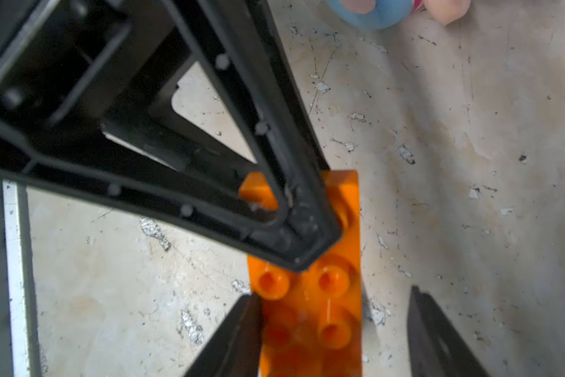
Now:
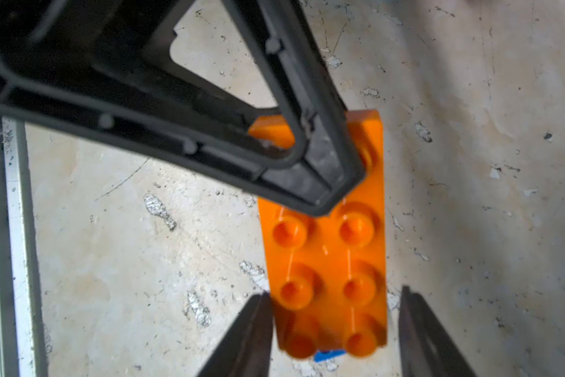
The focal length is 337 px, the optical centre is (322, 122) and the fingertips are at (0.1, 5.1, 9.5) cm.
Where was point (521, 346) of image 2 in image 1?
[499, 358]
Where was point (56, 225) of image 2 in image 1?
[52, 246]
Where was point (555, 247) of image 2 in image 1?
[529, 263]
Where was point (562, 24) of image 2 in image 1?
[535, 52]
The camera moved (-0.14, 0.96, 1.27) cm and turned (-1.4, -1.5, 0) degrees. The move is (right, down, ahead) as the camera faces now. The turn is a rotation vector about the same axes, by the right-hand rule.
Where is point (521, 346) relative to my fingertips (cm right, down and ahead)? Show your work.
Match in image 1: (499, 358)
Lens distortion: small
Without the rotation = (499, 358) rotated by (1.4, 1.5, 0) degrees = (507, 349)
Shift in x = 507 - 521 = -14 px
Pixels from centre = 507 - 322 = 185 px
Depth = (focal length * move right - pixels from centre * move ahead) / shift = (337 * (-0.14) - 185 * 1.27) / (-14) = (-47.18 - 234.95) / (-14) = -282.13 / (-14) = 20.2 cm
Right of the camera ~ 12.0 cm
Down from the camera ~ 12.6 cm
Offset = (right, down, depth) - fingertips = (12.0, 12.6, 20.2) - (0.1, 5.1, 9.5) = (11.9, 7.5, 10.7) cm
Between the fingers? no
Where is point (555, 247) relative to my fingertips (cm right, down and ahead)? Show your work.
Match in image 1: (529, 263)
Lens distortion: small
Without the rotation = (529, 263) rotated by (1.4, 1.5, 0) degrees = (539, 256)
Shift in x = 539 - 555 = -16 px
Pixels from centre = 539 - 322 = 217 px
Depth = (focal length * move right - pixels from centre * move ahead) / shift = (337 * (-0.14) - 217 * 1.27) / (-16) = (-47.18 - 275.59) / (-16) = -322.77 / (-16) = 20.2 cm
Right of the camera ~ 14.0 cm
Down from the camera ~ 7.0 cm
Offset = (right, down, depth) - fingertips = (14.0, 7.0, 20.2) - (0.1, 5.1, 9.5) = (13.9, 1.9, 10.7) cm
Between the fingers? no
